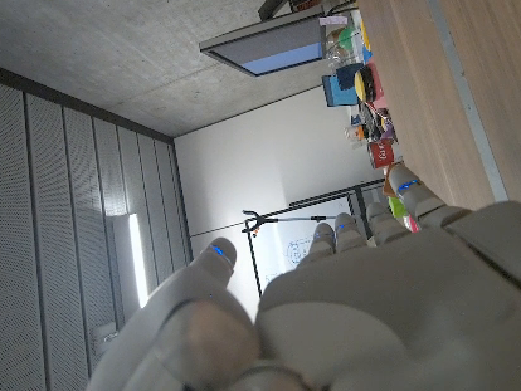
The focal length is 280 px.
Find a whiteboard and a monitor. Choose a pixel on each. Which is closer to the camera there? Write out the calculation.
Whiteboard: pixel (282, 240), depth ≈ 204.4 cm
Monitor: pixel (277, 44), depth ≈ 91.4 cm
Comparison: 91.4 < 204.4
Answer: monitor
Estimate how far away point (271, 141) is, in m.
2.426
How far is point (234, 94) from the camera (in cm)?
220.9
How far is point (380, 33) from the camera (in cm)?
42.1
